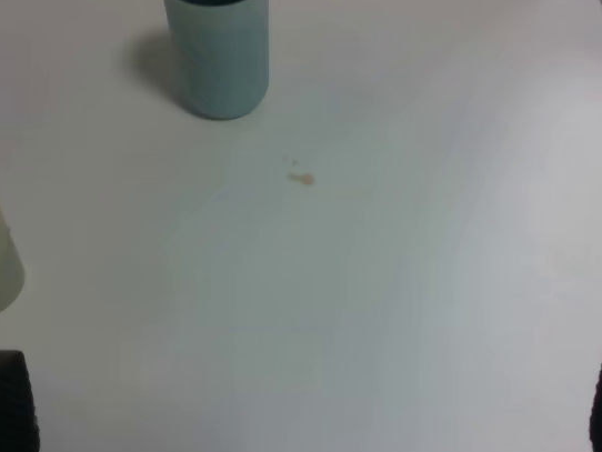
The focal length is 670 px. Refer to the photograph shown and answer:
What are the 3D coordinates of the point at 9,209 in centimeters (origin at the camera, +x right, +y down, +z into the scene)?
(-18.6, -1.1, 43.7)

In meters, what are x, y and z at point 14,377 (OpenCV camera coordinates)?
(-0.046, 0.024, 0.110)

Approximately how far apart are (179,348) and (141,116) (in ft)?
0.638

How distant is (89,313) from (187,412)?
0.282 feet

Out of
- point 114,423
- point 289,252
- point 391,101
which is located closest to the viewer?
point 114,423

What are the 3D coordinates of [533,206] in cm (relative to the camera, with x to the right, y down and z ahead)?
(15.7, -1.3, 45.8)

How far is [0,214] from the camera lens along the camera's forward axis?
0.371 metres

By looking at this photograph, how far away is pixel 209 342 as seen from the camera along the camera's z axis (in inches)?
15.05

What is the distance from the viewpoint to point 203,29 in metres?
0.426

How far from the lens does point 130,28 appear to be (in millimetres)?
559

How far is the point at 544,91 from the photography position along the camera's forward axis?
0.533m

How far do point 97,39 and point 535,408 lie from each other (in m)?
0.421

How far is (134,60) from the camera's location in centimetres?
53.4

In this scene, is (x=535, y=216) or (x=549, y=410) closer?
(x=549, y=410)

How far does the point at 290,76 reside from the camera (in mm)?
530

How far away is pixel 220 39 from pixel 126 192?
0.117 meters

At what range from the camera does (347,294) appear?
16.01 inches

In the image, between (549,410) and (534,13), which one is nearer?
(549,410)

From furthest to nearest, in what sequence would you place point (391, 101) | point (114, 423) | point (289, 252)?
point (391, 101) > point (289, 252) > point (114, 423)

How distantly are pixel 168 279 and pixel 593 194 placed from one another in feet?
0.956

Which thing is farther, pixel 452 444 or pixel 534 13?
pixel 534 13

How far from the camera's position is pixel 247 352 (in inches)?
14.93

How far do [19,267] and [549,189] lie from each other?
346 mm
